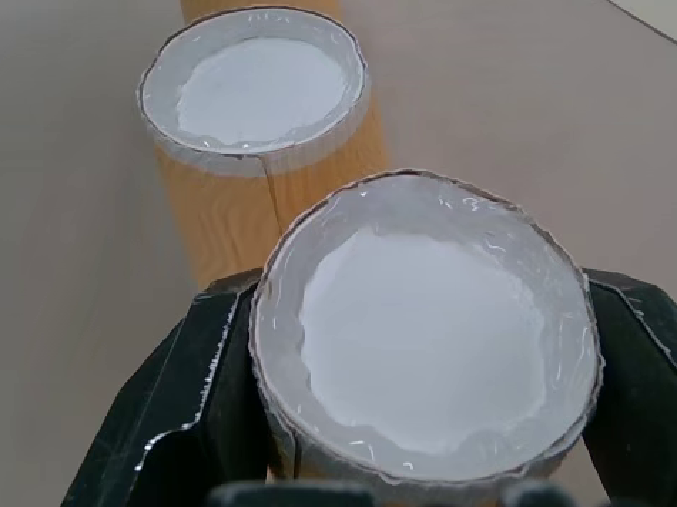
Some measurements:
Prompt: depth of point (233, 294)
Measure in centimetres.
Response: 8.4 centimetres

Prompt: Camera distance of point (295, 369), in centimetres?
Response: 7.2 centimetres

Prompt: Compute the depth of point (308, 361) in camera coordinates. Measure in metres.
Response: 0.073 metres

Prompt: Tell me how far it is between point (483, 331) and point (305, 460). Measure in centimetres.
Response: 2.9 centimetres

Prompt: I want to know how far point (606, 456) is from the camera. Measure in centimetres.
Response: 7.6 centimetres

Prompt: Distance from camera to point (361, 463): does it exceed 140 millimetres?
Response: No

